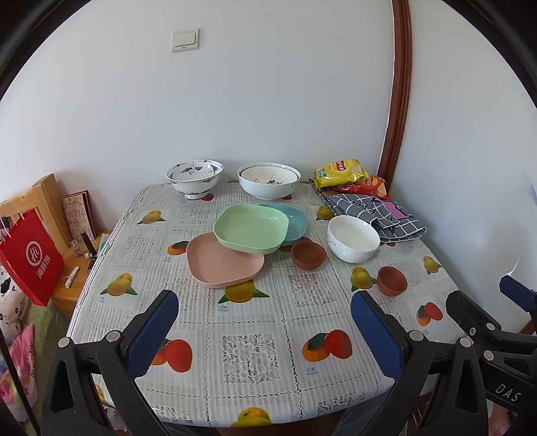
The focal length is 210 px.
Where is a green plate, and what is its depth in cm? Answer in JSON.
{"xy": [252, 229], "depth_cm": 44.4}
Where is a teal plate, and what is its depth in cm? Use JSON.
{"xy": [297, 217], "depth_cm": 52.1}
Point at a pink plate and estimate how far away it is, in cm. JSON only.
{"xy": [215, 265], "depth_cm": 39.5}
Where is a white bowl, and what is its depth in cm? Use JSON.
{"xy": [353, 239], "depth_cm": 45.1}
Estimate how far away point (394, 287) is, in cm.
34.8
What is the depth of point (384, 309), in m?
0.325
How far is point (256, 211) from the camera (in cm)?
47.0
